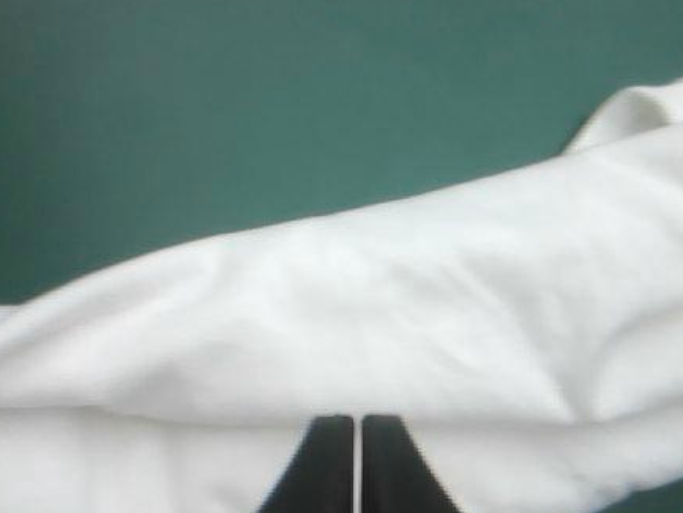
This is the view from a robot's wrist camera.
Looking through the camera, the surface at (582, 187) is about 26.9 cm away.
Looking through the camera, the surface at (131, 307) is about 23.3 cm away.
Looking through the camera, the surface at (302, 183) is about 26.9 cm away.
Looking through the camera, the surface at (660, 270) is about 26.7 cm away.
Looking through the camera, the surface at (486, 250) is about 25.6 cm away.
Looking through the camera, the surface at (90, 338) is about 22.9 cm away.
